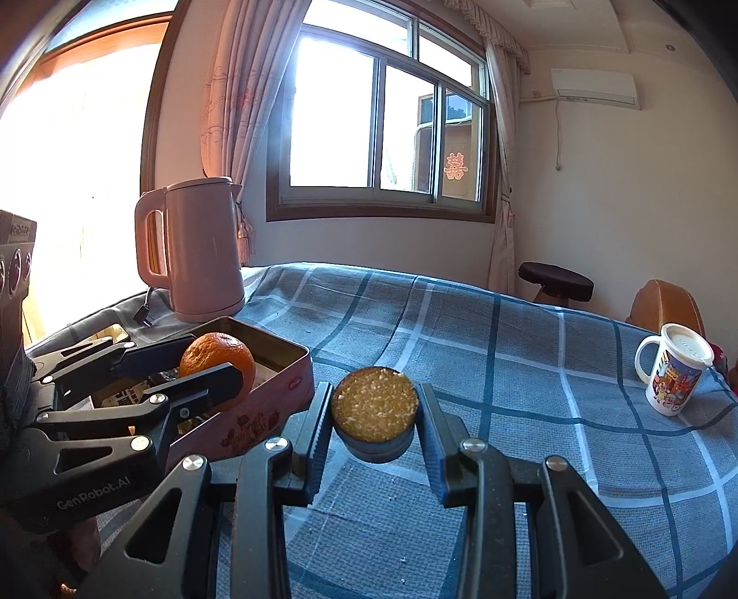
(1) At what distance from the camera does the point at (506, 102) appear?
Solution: ~155.7 cm
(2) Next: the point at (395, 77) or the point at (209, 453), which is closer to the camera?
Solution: the point at (209, 453)
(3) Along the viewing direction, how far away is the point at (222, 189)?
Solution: ~36.8 cm
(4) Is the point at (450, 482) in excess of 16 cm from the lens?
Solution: no
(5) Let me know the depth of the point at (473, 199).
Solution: ~206.3 cm
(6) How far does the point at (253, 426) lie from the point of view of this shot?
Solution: ~19.9 cm
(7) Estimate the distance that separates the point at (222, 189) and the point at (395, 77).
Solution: ~159.7 cm
